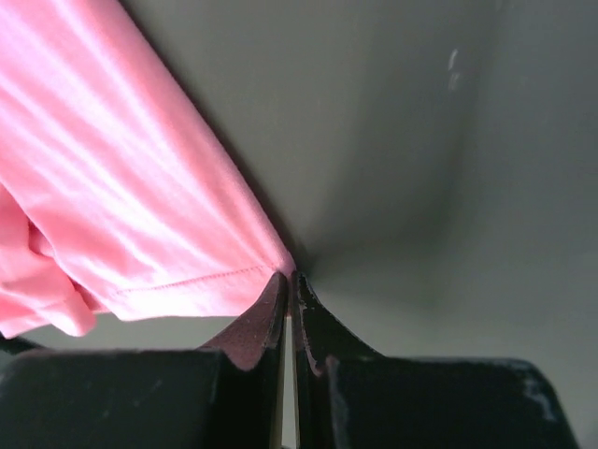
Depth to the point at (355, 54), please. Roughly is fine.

Approx. 10 cm.

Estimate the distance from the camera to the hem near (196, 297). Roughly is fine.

Approx. 17 cm.

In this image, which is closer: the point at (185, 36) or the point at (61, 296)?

The point at (185, 36).

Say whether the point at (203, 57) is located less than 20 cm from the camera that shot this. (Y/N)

Y.

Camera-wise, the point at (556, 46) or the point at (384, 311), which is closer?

The point at (556, 46).

